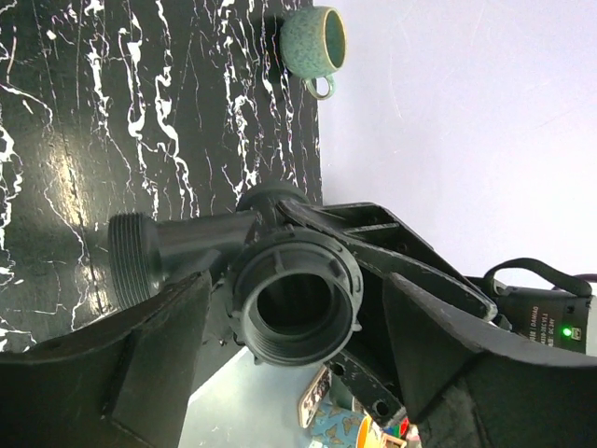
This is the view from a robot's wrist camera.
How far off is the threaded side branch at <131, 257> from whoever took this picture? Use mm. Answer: 184 millimeters
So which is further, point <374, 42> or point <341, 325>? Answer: point <374, 42>
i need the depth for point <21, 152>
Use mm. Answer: 286 millimeters
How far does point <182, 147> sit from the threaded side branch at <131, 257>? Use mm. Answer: 277 millimeters
